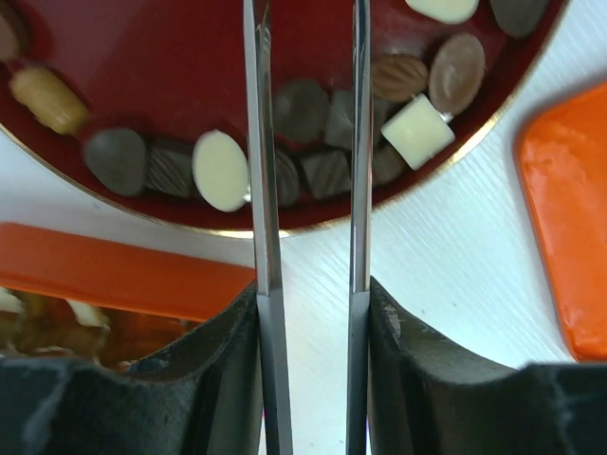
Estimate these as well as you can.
viewer distance to the spot at (86, 39) = 8.2 in
viewer distance to the orange box at (82, 270) = 8.4 in
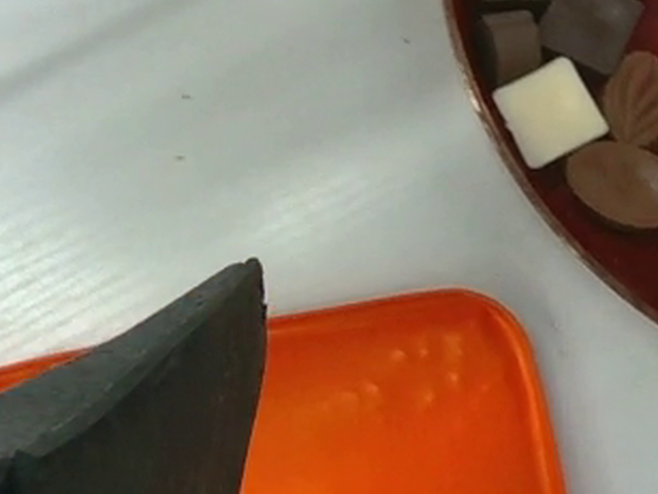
viewer distance to the spot at (409, 315) = 11.1 in
viewer distance to the spot at (253, 375) = 5.7 in
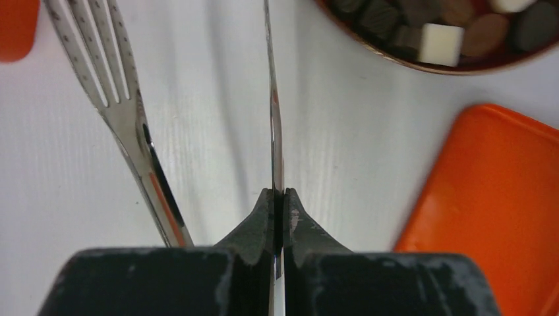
viewer distance to the flat orange lid at (501, 197) = 9.9 in
viewer distance to the spot at (49, 135) = 8.1 in
